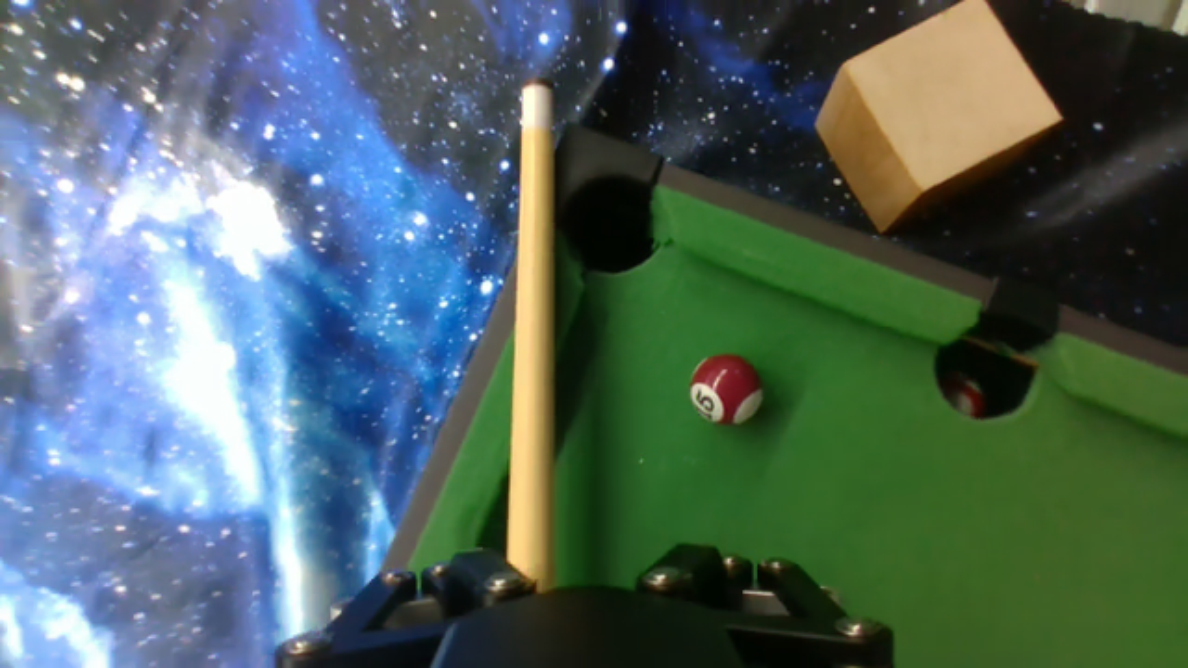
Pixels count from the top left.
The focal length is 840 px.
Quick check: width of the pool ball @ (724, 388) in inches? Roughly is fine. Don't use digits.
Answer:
One inch
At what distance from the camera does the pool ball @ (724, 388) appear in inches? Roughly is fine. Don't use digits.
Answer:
Twelve inches
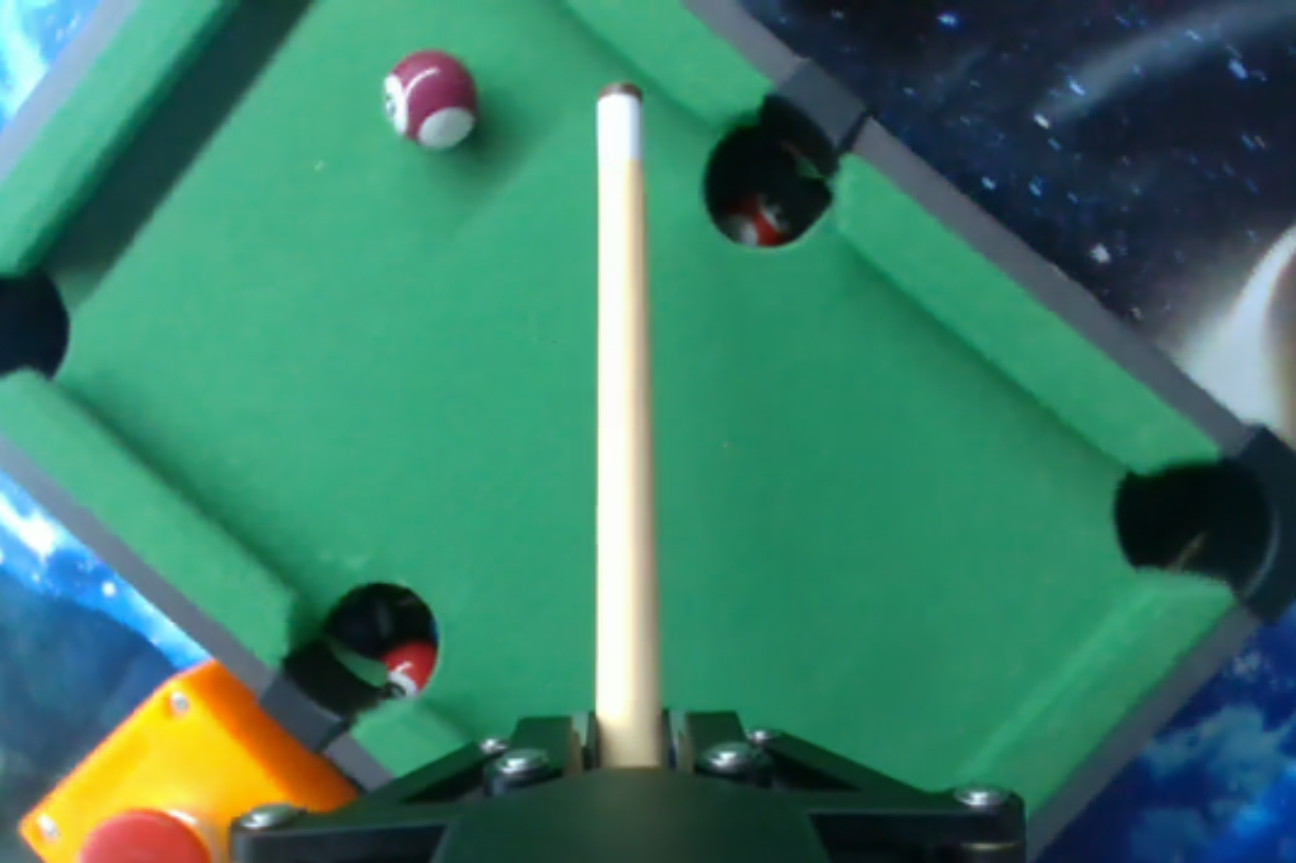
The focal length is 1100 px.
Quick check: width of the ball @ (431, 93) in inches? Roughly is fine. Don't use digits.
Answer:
One inch
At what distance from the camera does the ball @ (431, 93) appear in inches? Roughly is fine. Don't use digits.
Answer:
Eleven inches
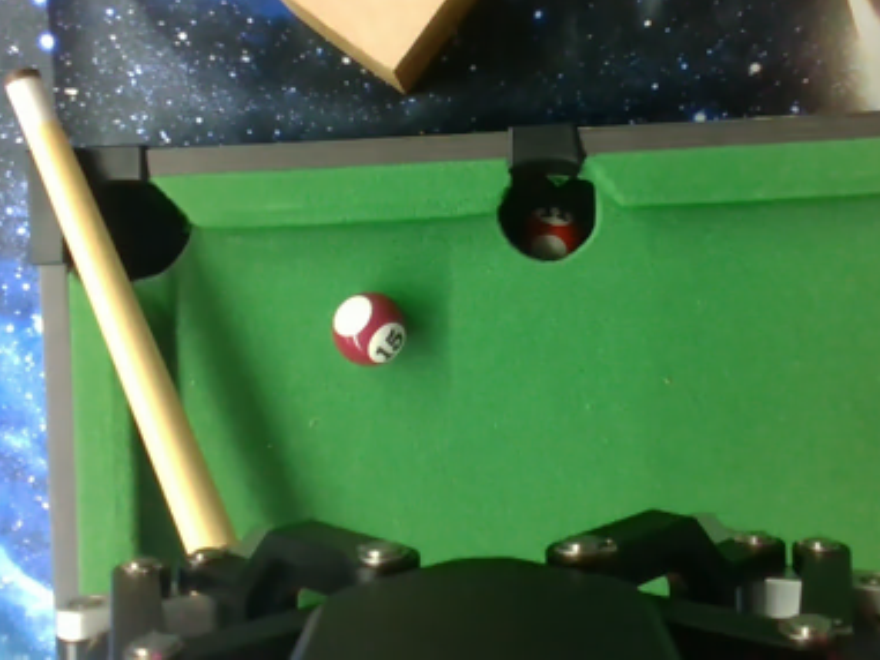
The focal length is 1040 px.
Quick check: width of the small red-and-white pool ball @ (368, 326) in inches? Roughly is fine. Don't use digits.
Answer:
One inch
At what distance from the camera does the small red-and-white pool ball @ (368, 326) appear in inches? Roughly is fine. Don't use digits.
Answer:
Thirteen inches
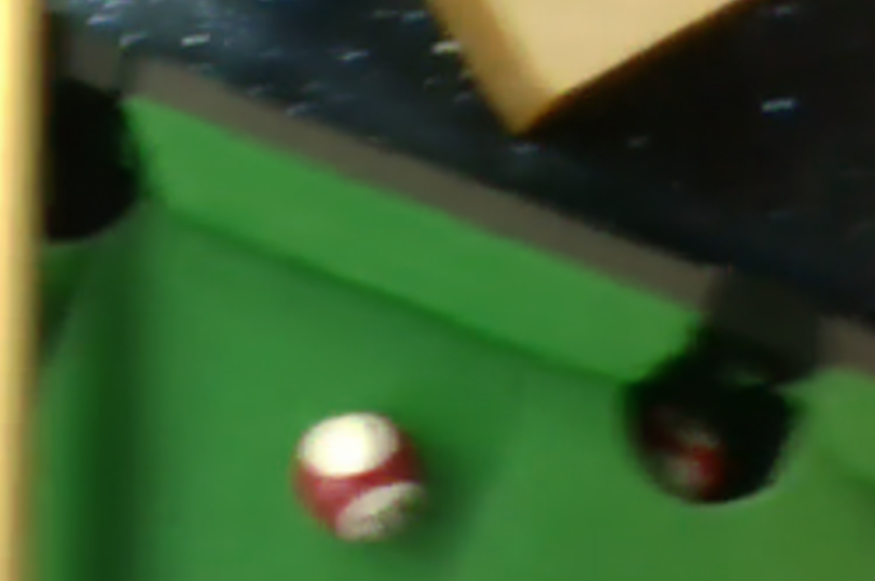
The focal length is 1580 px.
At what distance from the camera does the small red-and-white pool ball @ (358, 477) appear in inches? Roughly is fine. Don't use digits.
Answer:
Twelve inches
